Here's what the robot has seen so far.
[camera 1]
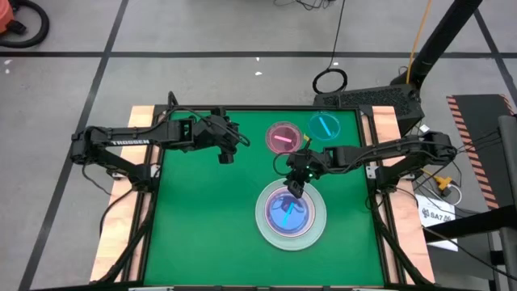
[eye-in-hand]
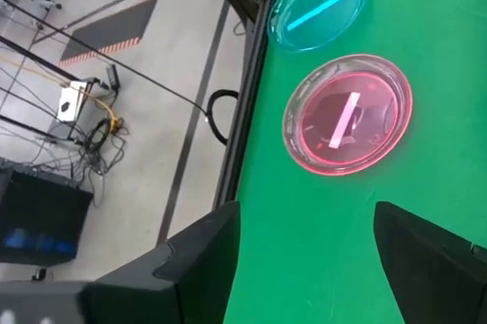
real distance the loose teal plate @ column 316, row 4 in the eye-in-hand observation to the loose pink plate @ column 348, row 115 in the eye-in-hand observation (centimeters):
21.0
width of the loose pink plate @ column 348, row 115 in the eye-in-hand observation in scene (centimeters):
15.3
